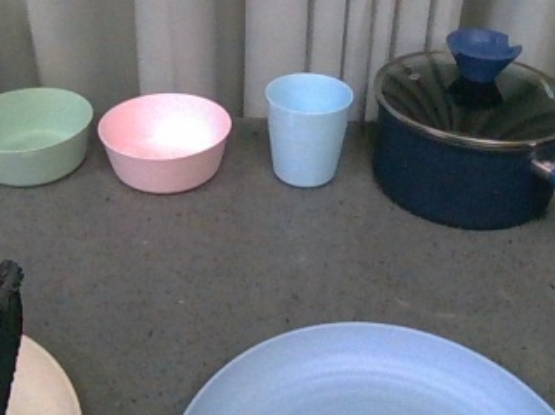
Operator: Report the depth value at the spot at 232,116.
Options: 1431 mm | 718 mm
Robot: 718 mm
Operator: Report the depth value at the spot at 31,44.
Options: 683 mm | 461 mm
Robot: 683 mm
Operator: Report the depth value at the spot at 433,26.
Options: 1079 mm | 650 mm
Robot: 650 mm
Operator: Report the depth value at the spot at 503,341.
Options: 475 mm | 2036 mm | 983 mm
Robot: 475 mm
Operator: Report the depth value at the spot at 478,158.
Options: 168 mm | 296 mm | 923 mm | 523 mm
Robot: 523 mm
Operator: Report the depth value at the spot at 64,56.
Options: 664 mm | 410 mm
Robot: 664 mm
